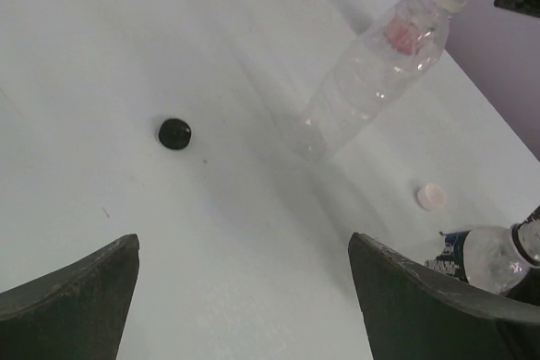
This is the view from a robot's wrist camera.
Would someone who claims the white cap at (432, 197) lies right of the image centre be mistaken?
no

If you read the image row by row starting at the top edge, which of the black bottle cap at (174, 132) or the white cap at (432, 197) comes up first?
the black bottle cap

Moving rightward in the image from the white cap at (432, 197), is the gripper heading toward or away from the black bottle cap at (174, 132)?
away from

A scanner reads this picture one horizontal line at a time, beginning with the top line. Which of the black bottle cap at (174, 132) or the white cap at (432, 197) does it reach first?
the black bottle cap

